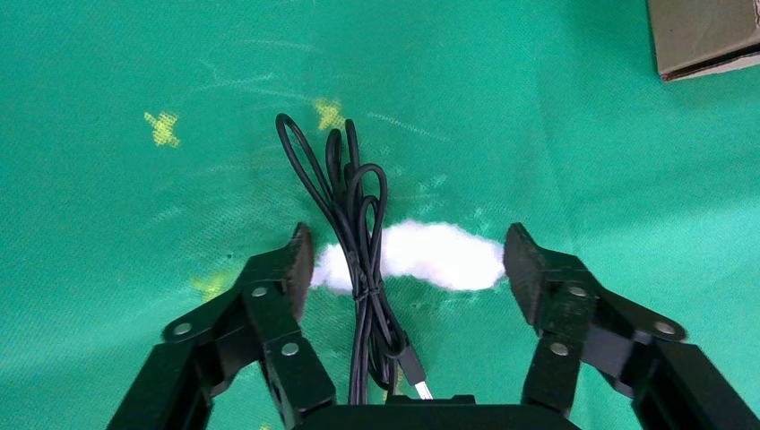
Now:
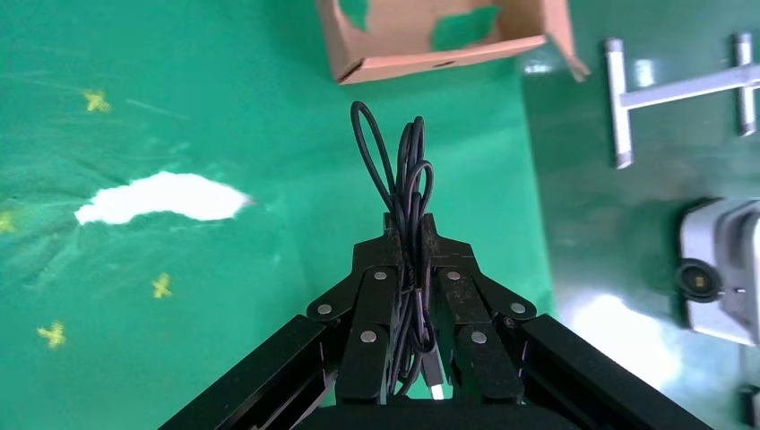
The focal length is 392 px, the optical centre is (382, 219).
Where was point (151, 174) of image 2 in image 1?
[393, 222]
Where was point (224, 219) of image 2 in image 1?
[482, 291]
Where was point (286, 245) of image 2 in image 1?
hidden
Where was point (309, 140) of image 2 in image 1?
[612, 172]
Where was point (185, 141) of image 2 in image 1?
[440, 173]
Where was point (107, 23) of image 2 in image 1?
[353, 2]
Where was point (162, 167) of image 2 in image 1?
[408, 213]
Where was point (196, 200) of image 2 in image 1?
[449, 262]
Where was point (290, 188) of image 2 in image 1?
[579, 247]
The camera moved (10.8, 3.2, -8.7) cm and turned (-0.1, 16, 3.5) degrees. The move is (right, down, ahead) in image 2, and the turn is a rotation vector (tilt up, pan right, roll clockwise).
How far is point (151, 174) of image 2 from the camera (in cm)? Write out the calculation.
Same point in image 1: (393, 222)
Lens distortion: small
With the camera's turn undone = (393, 222) rotated by (0.1, -16, -3.5) degrees = (282, 224)
Disparity in x = 282 − 151 = 131 px
Pixels from centre = 282 − 382 = -100 px
Depth = (focal length × move right − pixels from centre × move ahead) ÷ disparity = (392 × 10.8 − (-100) × (-8.7)) ÷ 131 = (4233.6 − 870) ÷ 131 = 3363.6 ÷ 131 = 25.7 cm
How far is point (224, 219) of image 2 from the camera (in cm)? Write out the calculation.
Same point in image 1: (482, 291)
Lens distortion: small
With the camera's turn undone = (482, 291) rotated by (0.1, -16, -3.5) degrees = (375, 285)
Disparity in x = 375 − 224 = 151 px
Pixels from centre = 375 − 382 = -7 px
Depth = (focal length × move right − pixels from centre × move ahead) ÷ disparity = (392 × 10.8 − (-7) × (-8.7)) ÷ 151 = (4233.6 − 60.9) ÷ 151 = 4172.7 ÷ 151 = 27.6 cm
